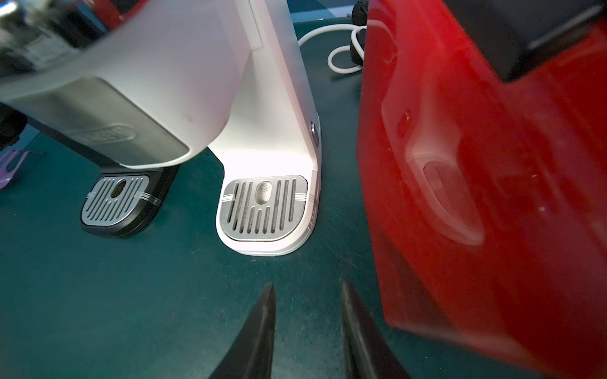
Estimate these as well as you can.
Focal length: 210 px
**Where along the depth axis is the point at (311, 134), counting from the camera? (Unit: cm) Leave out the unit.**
23.2

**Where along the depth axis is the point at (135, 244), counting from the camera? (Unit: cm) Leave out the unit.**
28.1

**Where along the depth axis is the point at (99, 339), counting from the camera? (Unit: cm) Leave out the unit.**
23.1

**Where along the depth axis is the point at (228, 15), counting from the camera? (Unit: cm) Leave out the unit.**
12.2

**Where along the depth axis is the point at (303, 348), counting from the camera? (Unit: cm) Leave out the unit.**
18.7

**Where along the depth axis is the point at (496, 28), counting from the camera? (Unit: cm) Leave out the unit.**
5.5

